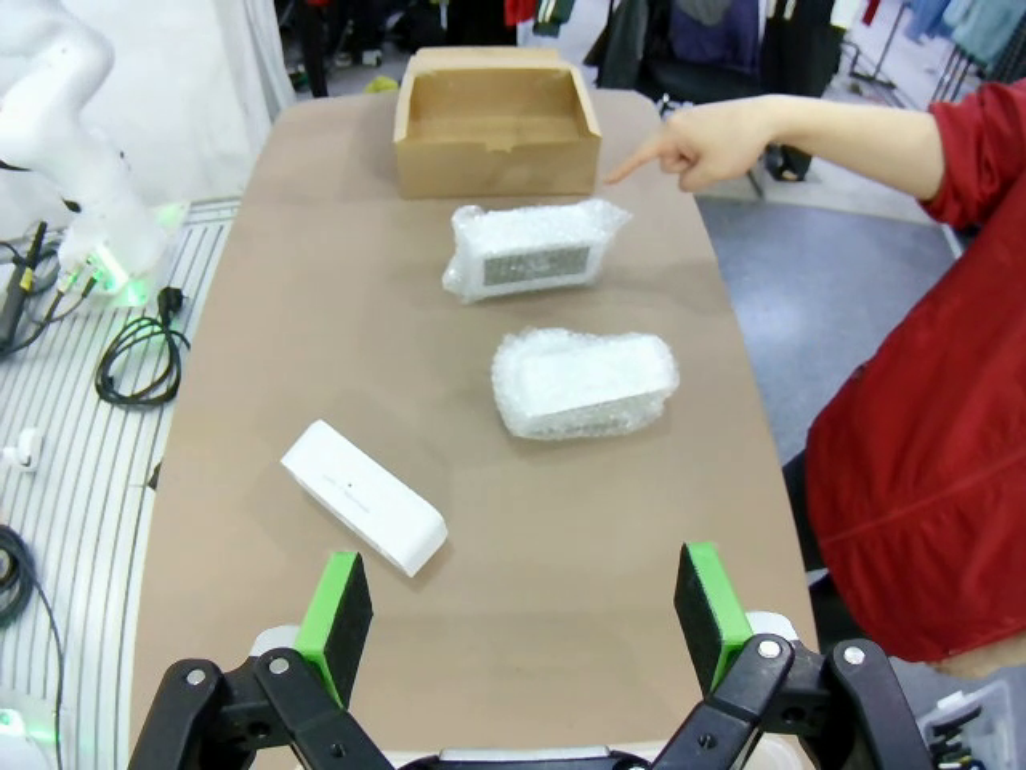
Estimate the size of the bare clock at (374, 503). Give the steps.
Actual span: about 13.8 cm
Endpoints: (297, 441), (434, 552)
Span in pixels = sqrt((434 - 297)^2 + (552 - 441)^2) = 176 px
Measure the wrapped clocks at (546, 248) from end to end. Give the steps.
Actual span: about 15.9 cm
Endpoints: (452, 255), (609, 245)
Span in pixels = sqrt((609 - 452)^2 + (255 - 245)^2) = 157 px
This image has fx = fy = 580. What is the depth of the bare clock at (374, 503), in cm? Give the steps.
Depth = focal length * actual span / span in pixels = 580 * 13.8 / 176 = 45.5 cm
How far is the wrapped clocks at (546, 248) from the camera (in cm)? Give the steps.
Depth = focal length * actual span / span in pixels = 580 * 15.9 / 157 = 58.7 cm
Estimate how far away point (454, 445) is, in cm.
52.2
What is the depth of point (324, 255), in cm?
64.2
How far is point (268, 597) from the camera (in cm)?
44.0
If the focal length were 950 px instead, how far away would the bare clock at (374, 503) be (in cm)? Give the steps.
Depth = focal length * actual span / span in pixels = 950 * 13.8 / 176 = 74.5 cm
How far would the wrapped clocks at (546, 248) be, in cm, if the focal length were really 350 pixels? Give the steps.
Depth = focal length * actual span / span in pixels = 350 * 15.9 / 157 = 35.4 cm
